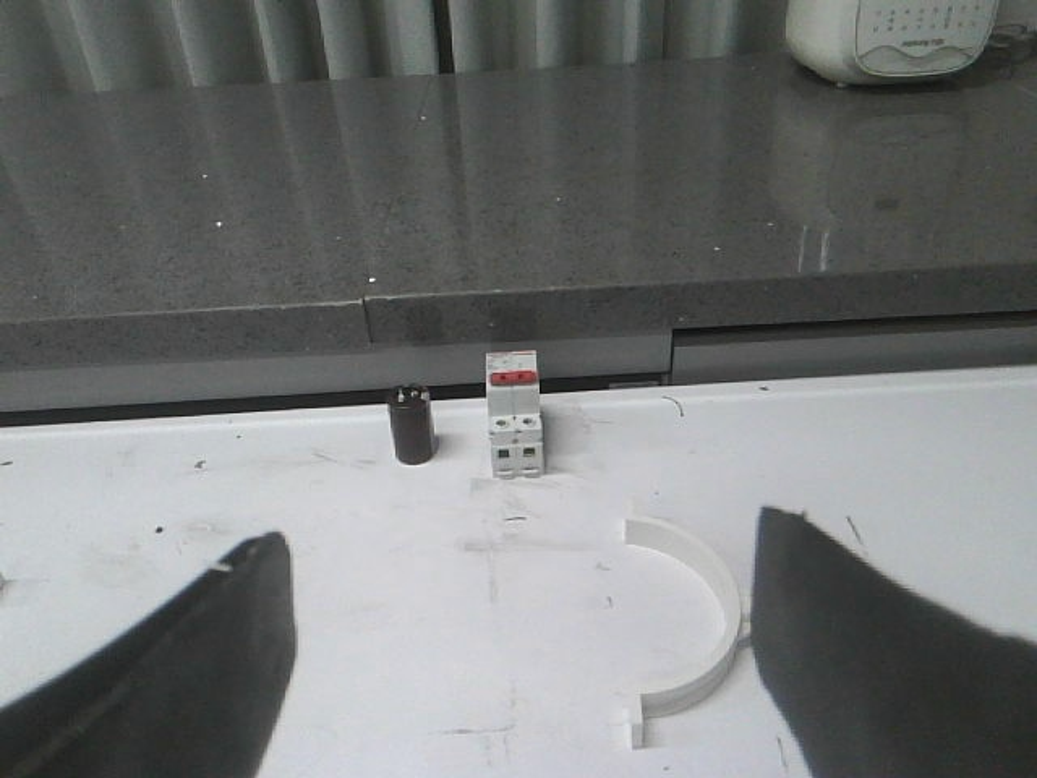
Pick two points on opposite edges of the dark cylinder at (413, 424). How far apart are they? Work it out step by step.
Actual size ≈ 2.8 cm
Opposite edges: (391, 427), (431, 422)
Apparent size = √((431 - 391)² + (427 - 422)²) = 40 px
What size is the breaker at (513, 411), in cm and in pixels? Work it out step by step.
Actual size ≈ 8.5 cm
Opposite edges: (511, 351), (517, 476)
Apparent size = √((517 - 511)² + (476 - 351)²) = 125 px
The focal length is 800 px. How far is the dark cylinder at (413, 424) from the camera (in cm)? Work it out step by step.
Distance from the camera = focal length × actual size / apparent size = 800 × 2.8 / 40 = 56.0 cm
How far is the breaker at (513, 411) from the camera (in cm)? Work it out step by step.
Distance from the camera = focal length × actual size / apparent size = 800 × 8.5 / 125 = 54.4 cm
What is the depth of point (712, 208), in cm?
66.5
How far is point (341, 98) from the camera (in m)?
1.010
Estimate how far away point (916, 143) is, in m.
0.759
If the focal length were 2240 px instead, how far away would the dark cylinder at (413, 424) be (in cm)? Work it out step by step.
Distance from the camera = focal length × actual size / apparent size = 2240 × 2.8 / 40 = 156.8 cm
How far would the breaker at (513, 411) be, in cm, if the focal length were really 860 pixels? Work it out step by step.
Distance from the camera = focal length × actual size / apparent size = 860 × 8.5 / 125 = 58.5 cm
